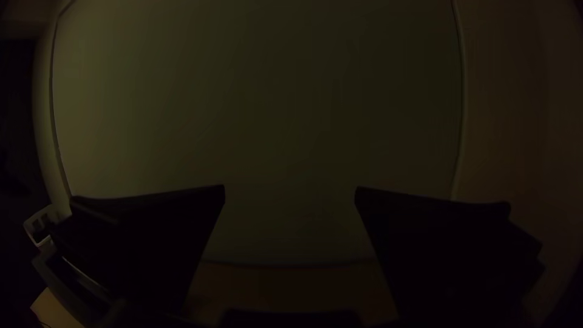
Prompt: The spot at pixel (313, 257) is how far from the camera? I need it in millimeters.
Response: 591mm from the camera.

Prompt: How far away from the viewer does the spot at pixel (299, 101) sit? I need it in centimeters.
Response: Approximately 51cm.

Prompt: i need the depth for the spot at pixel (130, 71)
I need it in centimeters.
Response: I'd say 50cm.

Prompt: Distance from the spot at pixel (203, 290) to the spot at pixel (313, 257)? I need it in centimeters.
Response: My estimate is 37cm.

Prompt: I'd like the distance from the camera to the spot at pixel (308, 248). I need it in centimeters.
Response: 58cm.

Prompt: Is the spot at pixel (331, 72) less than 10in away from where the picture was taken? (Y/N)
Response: N

